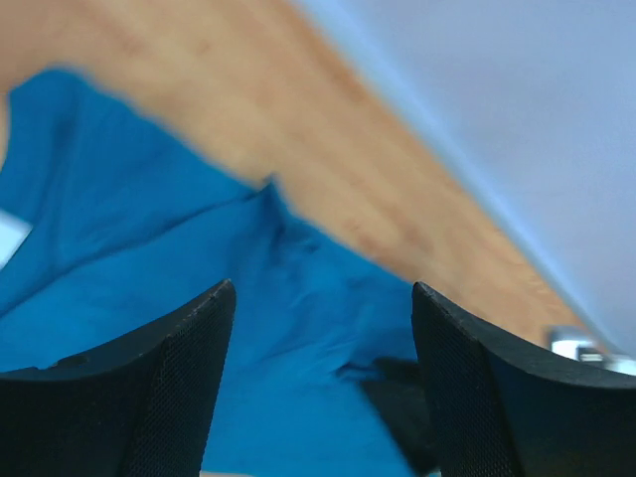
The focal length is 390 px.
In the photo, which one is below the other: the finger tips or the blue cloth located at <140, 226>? the finger tips
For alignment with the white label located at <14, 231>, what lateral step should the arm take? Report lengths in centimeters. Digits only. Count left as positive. 17.2
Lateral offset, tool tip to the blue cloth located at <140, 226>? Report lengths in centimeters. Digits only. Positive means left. 12.1
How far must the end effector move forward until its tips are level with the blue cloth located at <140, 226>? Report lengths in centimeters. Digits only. 9.2
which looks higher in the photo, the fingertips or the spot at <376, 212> the spot at <376, 212>
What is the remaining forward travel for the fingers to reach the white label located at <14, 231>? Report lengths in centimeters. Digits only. 6.1
